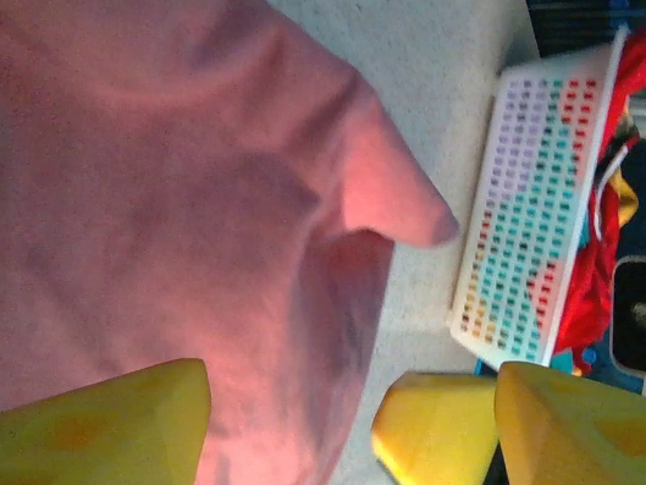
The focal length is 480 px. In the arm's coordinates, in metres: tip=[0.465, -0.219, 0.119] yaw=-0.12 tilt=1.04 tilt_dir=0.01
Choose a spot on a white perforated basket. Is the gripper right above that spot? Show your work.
White perforated basket: at (528, 202)
Going straight down, the gripper lands at: (104, 283)
Error right in the image: about 0.365 m
Error up in the image: about -0.077 m (as if seen from straight overhead; perspective puts the point's pixel above the landing spot)
Image right, in the arm's axes = (cos(yaw), sin(yaw)) = (cos(-0.12), sin(-0.12)) = (0.993, -0.120)
Image up, in the arm's axes = (-sin(yaw), cos(yaw)) = (0.120, 0.993)
Move = error right * image right + error up * image up = 0.365 * (0.993, -0.120) + (-0.077) * (0.120, 0.993) = (0.353, -0.120) m
Target = tip + move = (0.465, -0.219) + (0.353, -0.120) = (0.818, -0.339) m
Distance to move = sqrt(0.353^2 + (-0.120)^2) = 0.373 m
Lined up (within 0.02 m)? 0.373 >= 0.02, so no
